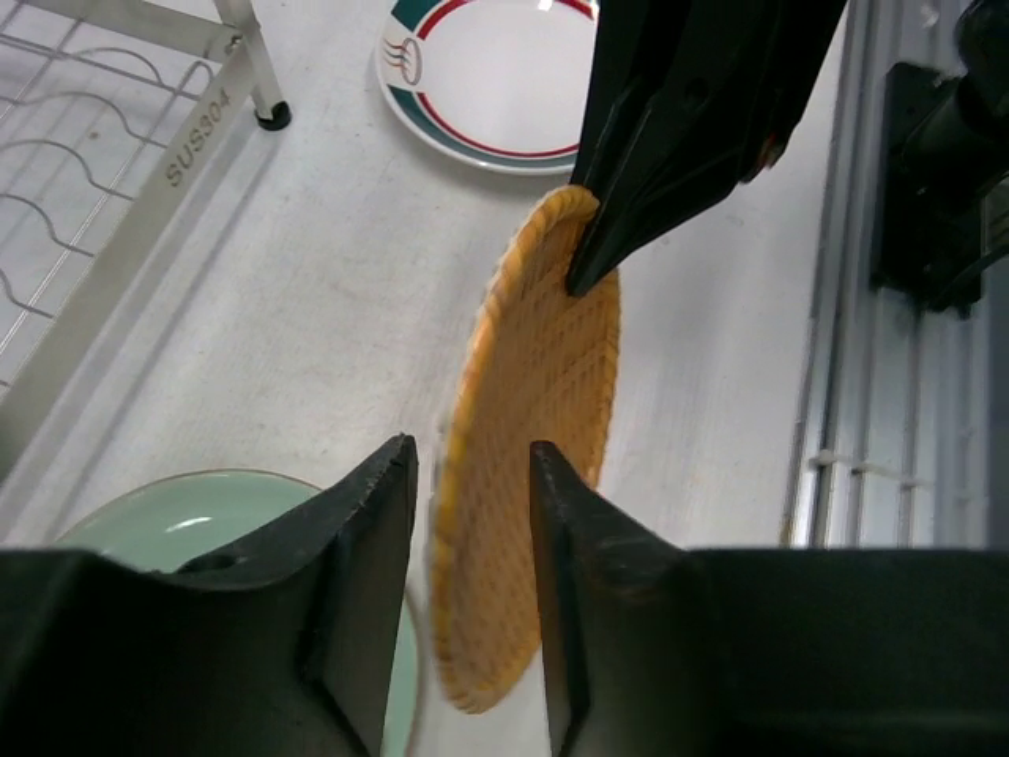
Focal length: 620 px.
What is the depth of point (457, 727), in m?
0.30
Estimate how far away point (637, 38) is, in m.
0.19
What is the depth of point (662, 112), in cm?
19.4
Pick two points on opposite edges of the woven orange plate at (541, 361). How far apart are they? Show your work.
Actual span ≈ 16.3 cm
Edges: (453, 702), (591, 196)
Span in pixels = √((591 - 453)² + (702 - 196)²) = 524 px
